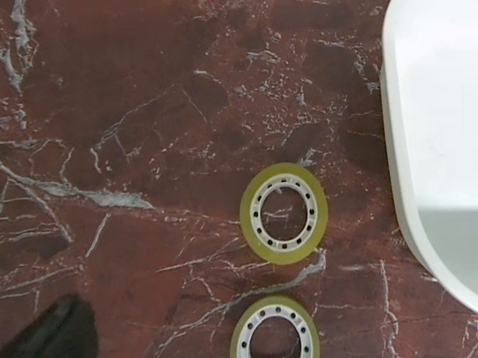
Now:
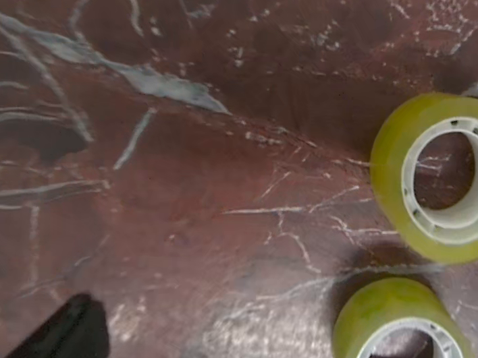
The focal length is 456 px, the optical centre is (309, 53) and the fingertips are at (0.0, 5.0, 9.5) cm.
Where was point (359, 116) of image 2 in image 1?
[232, 193]
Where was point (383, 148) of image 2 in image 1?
[242, 208]
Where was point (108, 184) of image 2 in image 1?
[82, 267]
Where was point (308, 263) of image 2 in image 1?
[212, 296]
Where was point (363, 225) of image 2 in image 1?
[244, 263]
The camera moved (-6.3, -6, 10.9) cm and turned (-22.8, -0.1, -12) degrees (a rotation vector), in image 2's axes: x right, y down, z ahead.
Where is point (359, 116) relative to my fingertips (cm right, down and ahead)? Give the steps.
Same point in image 1: (232, 193)
Lens distortion: small
Without the rotation = (232, 193) rotated by (22.8, 0.1, 12) degrees = (228, -10)
Disparity in x = 228 - 359 = -131 px
Pixels from centre = 228 - 309 = -81 px
Depth = (focal length * move right - pixels from centre * move ahead) / disparity = (456 * (-6.3) - (-81) * 10.9) / (-131) = (-2872.8 - (-882.9)) / (-131) = -1989.9 / (-131) = 15.2 cm
Right of the camera = (x - centre x) * depth / focal length = (359 - 309) * 15.2 / 456 = 1.7 cm
Down from the camera = (y - centre y) * depth / focal length = (116 - 53) * 15.2 / 456 = 2.1 cm
Offset = (right, down, depth) - fingertips = (1.7, 2.1, 15.2) - (0.0, 5.0, 9.5) = (1.7, -2.9, 5.7) cm
Between the fingers? no
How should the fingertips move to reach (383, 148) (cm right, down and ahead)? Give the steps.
Same point in image 1: (242, 208)
Lens distortion: small
Without the rotation = (242, 208) rotated by (22.8, 0.1, 12) degrees = (235, 6)
Disparity in x = 235 - 383 = -148 px
Pixels from centre = 235 - 309 = -74 px
Depth = (focal length * move right - pixels from centre * move ahead) / disparity = (456 * (-6.3) - (-74) * 10.9) / (-148) = (-2872.8 - (-806.6)) / (-148) = -2066.2 / (-148) = 14.0 cm
Right of the camera ≈ 2.2 cm
Down from the camera ≈ 2.7 cm
Offset = (right, down, depth) - fingertips = (2.2, 2.7, 14.0) - (0.0, 5.0, 9.5) = (2.2, -2.3, 4.5) cm
Between the fingers? no
